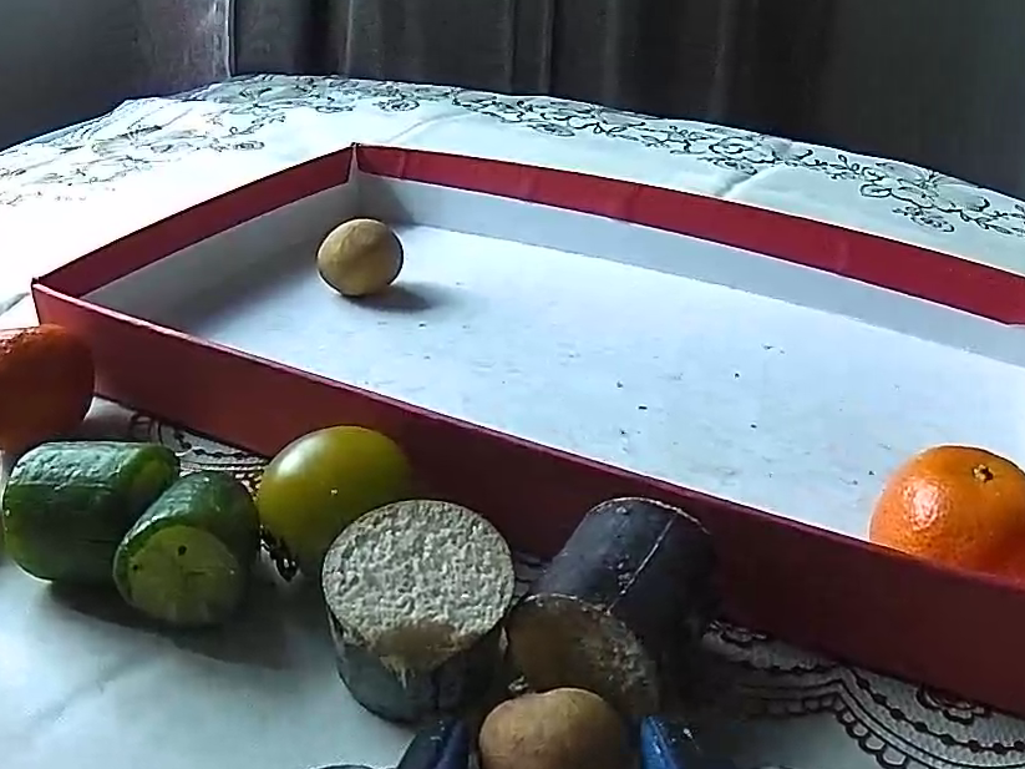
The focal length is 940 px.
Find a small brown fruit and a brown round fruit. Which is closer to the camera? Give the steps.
Small brown fruit: at (358, 257), depth ≈ 31.8 cm
Brown round fruit: at (553, 758), depth ≈ 14.7 cm
Compare the depths: 14.7 < 31.8
Answer: brown round fruit
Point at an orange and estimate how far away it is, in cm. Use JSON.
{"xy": [960, 510], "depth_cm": 18.9}
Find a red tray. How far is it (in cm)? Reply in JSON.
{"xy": [808, 582], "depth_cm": 18.8}
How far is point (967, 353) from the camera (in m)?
0.322
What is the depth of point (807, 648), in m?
0.199
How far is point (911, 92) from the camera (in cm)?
111.1
